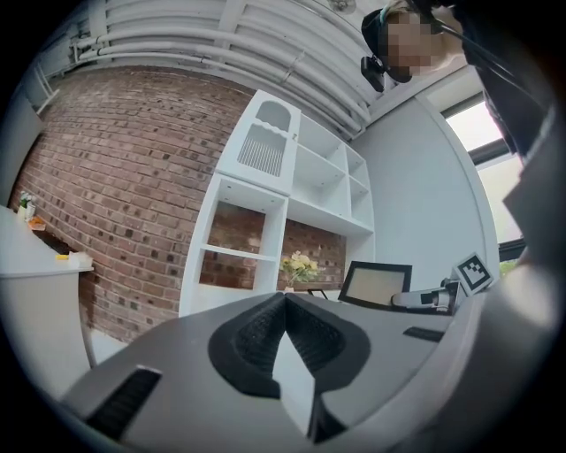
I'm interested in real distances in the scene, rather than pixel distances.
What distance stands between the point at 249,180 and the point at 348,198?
1.904 ft

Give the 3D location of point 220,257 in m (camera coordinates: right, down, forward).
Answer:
(-0.315, 0.166, 0.640)

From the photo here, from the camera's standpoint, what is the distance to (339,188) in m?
0.805

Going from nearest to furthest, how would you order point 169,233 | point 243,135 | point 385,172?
point 243,135, point 169,233, point 385,172

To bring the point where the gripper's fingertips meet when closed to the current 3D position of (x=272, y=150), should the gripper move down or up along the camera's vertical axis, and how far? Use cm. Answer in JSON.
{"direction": "up", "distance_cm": 37.0}

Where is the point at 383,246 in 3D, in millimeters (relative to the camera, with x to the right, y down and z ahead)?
(894, 193, 1010)

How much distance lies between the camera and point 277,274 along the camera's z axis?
1.440 feet

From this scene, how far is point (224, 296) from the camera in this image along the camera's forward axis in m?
0.533

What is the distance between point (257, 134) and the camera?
0.512 meters

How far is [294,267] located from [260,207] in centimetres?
33.5

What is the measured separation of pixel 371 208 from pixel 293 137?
720 millimetres

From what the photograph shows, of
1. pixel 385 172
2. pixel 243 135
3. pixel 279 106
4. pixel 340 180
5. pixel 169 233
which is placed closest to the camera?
pixel 243 135

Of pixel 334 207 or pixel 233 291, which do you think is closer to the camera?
pixel 233 291

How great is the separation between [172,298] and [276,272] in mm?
548

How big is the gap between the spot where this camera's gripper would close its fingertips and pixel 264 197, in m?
0.453

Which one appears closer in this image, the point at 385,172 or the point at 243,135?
the point at 243,135

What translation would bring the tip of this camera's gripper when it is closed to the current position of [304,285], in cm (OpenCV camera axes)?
(14.2, 35.3, 73.2)

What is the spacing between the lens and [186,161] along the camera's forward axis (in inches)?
24.65

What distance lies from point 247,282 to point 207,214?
1.501 ft

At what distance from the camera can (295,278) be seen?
1.995ft

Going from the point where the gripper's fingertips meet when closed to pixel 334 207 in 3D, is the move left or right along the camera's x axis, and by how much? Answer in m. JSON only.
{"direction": "right", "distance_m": 0.323}

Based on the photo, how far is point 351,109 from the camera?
1025 millimetres

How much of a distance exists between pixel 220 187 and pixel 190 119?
711 millimetres

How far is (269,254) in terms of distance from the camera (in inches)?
20.60

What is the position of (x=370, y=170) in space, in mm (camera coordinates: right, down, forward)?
(985, -605, 1264)

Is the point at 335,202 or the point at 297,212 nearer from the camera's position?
the point at 297,212

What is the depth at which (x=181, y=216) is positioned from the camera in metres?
0.584
